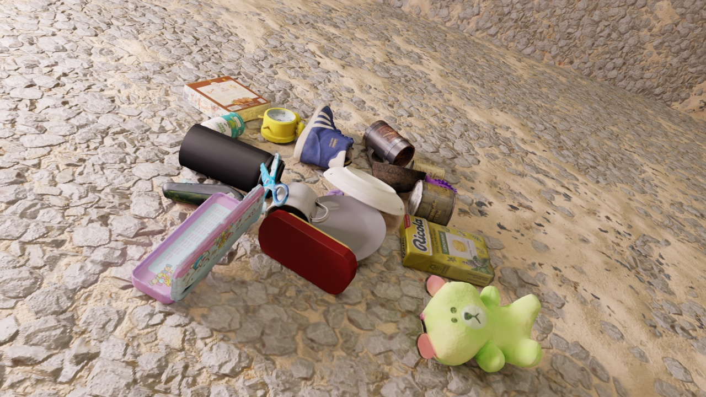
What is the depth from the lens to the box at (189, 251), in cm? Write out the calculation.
Edge pixels: (147, 294), (261, 184)
Actual size across the line of sight ≈ 23.2 cm
Size in pixels = √((261 - 147)² + (294 - 184)²) = 158 px
Focal length ≈ 510 px
Distance = focal length · actual size / size in pixels = 510 · 23.2 / 158 = 74.9 cm
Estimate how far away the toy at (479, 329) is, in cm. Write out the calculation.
Edge pixels: (418, 336), (541, 358)
Actual size across the line of sight ≈ 19.5 cm
Size in pixels = √((541 - 418)² + (358 - 336)²) = 125 px
Distance = focal length · actual size / size in pixels = 510 · 19.5 / 125 = 79.6 cm
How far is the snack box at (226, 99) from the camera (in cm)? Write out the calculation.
Edge pixels: (183, 88), (269, 107)
Actual size across the line of sight ≈ 20.8 cm
Size in pixels = √((269 - 183)² + (107 - 88)²) = 88 px
Distance = focal length · actual size / size in pixels = 510 · 20.8 / 88 = 120.5 cm
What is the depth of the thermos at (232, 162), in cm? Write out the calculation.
Edge pixels: (185, 135), (269, 169)
Actual size across the line of sight ≈ 17.1 cm
Size in pixels = √((269 - 185)² + (169 - 135)²) = 91 px
Distance = focal length · actual size / size in pixels = 510 · 17.1 / 91 = 95.8 cm
